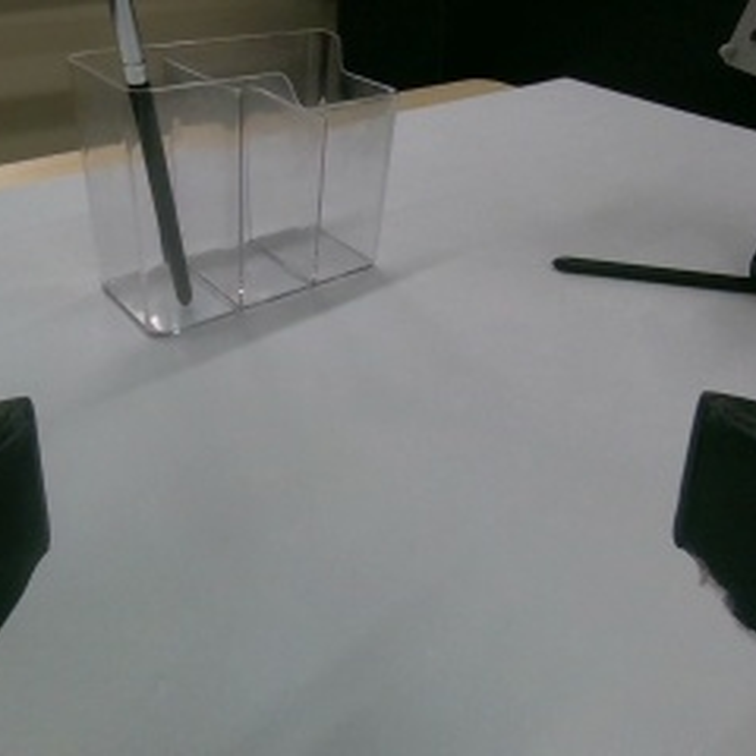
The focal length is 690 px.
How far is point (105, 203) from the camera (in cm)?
27.9
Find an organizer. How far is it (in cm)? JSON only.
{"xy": [275, 124], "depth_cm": 26.5}
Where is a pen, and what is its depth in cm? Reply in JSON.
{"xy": [127, 64], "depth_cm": 22.2}
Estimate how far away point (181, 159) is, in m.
0.248
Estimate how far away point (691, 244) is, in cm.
38.5
